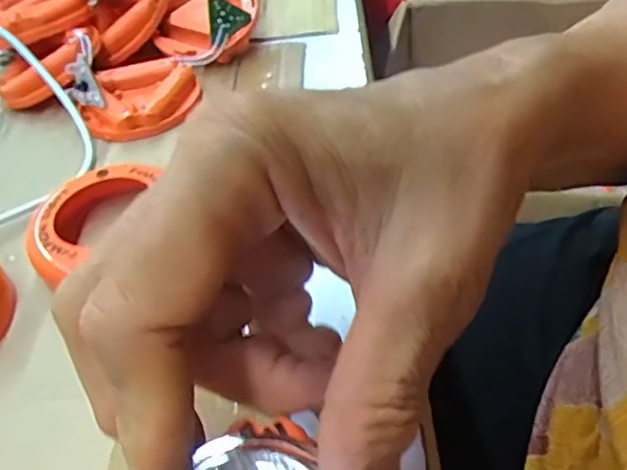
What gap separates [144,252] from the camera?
0.126 meters

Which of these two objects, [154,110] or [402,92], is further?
[154,110]

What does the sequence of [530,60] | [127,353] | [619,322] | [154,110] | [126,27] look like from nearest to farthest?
[127,353], [530,60], [619,322], [154,110], [126,27]

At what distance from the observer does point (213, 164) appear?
0.424 feet

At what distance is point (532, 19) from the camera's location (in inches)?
37.95

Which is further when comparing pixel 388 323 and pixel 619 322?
pixel 619 322

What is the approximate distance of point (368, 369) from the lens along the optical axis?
0.136 m

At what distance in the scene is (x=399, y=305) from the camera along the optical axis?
0.135m

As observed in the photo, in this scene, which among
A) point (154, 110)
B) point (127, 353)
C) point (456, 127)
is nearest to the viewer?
point (127, 353)

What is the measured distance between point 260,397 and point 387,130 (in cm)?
8.0

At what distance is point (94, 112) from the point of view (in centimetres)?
31.8

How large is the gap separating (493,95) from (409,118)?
0.028 m

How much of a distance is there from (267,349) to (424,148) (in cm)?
7.3

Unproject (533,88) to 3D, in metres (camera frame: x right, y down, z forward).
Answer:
(0.059, -0.039, 0.164)

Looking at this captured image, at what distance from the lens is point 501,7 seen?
0.921 m

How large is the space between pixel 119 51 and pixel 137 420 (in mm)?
270

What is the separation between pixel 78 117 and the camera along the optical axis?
1.002 feet

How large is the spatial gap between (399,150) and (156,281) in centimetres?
6.1

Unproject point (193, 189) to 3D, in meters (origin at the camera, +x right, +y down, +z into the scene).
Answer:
(-0.025, -0.010, 0.129)

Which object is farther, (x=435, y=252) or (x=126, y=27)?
(x=126, y=27)

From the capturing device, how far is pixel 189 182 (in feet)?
0.425

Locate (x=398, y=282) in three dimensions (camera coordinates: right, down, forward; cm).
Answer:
(1.9, 1.1, 13.6)

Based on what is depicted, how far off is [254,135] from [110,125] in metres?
0.203
